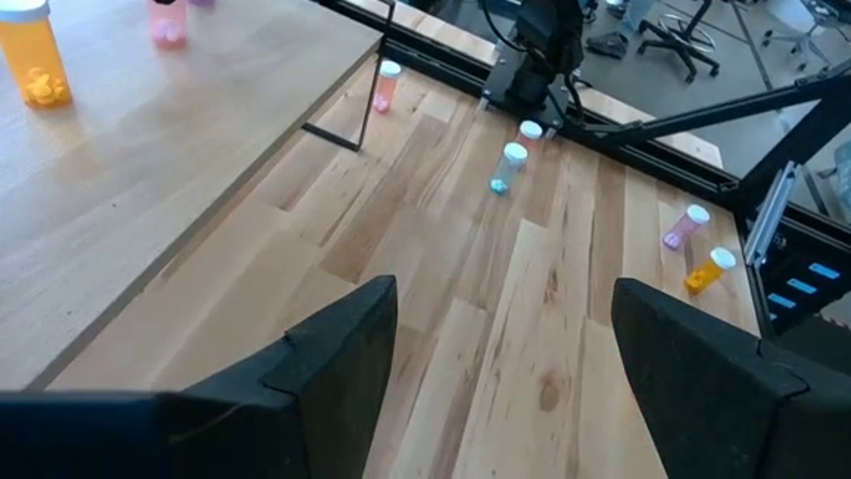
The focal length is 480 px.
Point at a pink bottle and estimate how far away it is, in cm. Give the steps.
Pixel: (695, 218)
Opposite edges: (665, 246), (704, 207)
Size in pixels = √((704 - 665)² + (246 - 207)²) = 55 px
Physical size ≈ 6.9 cm
Distance from the camera = focal length · physical size / size in pixels = 480 · 6.9 / 55 = 60.2 cm
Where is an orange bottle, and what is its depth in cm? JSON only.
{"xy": [24, 31], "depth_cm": 24.6}
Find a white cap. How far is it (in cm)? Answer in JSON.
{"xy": [21, 0], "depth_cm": 24.1}
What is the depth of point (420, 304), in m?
0.45
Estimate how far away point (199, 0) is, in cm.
39.3
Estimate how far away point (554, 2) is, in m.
0.60
